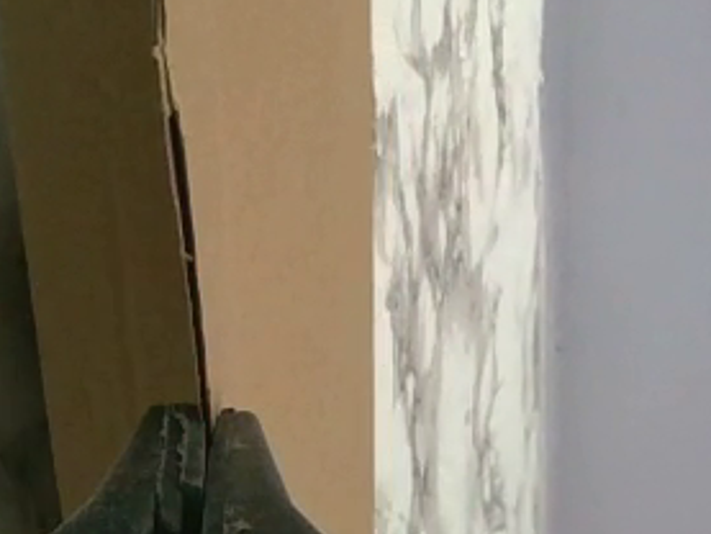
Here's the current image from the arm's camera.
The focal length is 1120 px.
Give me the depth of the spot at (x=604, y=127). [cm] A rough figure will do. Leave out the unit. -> 63
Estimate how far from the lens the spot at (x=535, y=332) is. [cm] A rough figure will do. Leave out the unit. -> 65
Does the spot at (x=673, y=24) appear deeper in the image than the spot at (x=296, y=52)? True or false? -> True
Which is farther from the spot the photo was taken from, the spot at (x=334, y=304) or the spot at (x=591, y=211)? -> spot at (x=591, y=211)
